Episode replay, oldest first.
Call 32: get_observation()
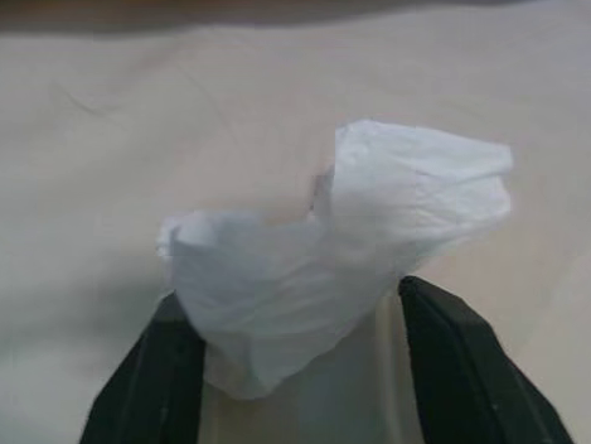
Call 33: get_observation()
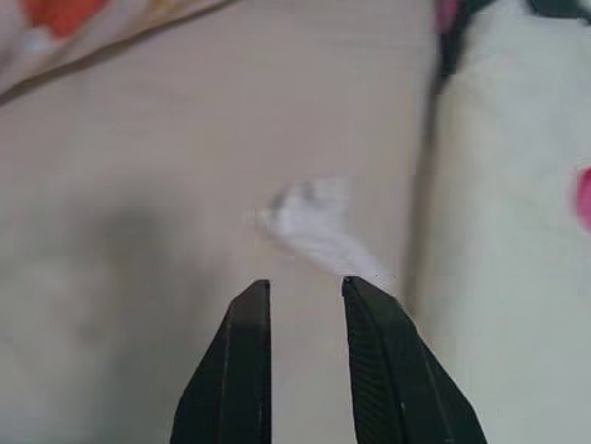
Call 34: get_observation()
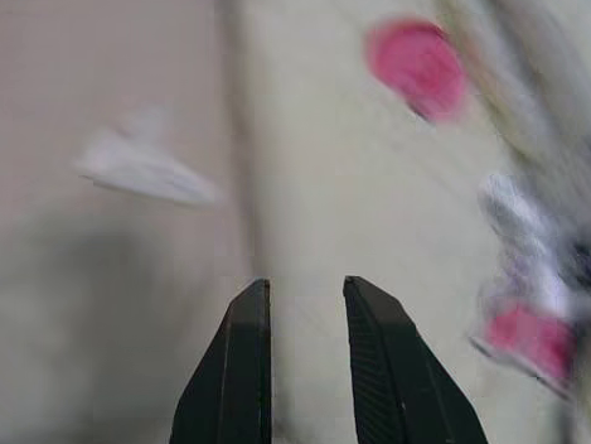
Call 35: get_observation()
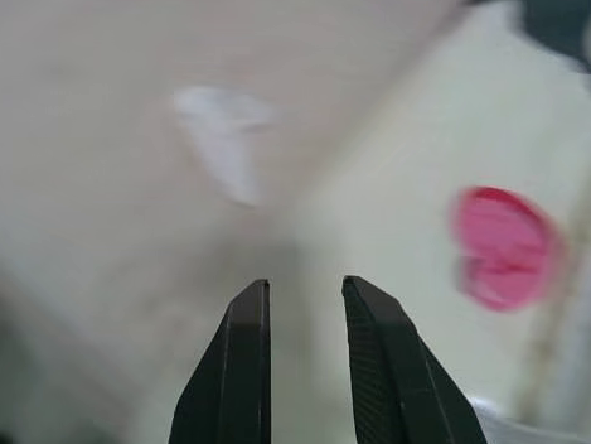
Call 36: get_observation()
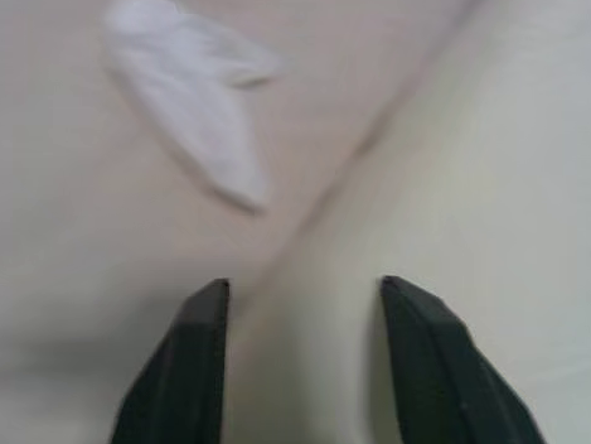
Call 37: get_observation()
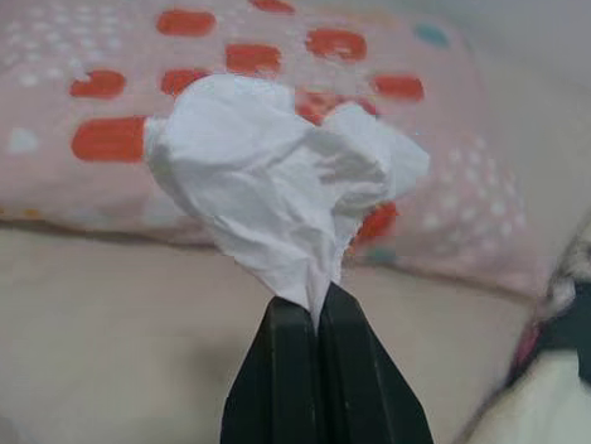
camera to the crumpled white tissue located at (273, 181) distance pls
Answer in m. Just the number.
0.103
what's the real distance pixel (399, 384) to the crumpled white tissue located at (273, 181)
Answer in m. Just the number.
0.046
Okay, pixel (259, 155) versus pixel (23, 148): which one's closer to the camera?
pixel (259, 155)
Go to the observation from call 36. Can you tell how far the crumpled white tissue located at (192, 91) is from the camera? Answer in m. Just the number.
0.165
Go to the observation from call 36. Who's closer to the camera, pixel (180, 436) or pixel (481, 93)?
pixel (180, 436)
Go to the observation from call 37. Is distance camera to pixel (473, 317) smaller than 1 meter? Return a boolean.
true
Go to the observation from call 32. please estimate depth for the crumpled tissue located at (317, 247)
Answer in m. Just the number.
0.098
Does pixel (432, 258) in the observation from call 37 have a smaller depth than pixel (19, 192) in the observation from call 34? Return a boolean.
false
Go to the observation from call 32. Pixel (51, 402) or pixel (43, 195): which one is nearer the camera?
pixel (51, 402)
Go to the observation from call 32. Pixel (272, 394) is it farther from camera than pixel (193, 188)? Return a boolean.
false
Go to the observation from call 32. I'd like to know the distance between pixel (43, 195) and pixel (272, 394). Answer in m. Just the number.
0.073
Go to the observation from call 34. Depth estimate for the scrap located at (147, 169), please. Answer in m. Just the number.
0.326
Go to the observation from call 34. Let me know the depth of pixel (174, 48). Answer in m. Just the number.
0.364
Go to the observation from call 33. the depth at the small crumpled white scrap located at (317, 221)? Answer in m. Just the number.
0.335
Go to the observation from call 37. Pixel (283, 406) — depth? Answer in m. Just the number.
0.071
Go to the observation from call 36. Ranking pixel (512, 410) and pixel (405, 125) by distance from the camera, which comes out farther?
pixel (405, 125)
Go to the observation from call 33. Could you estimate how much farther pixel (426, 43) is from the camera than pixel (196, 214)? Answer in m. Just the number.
0.070
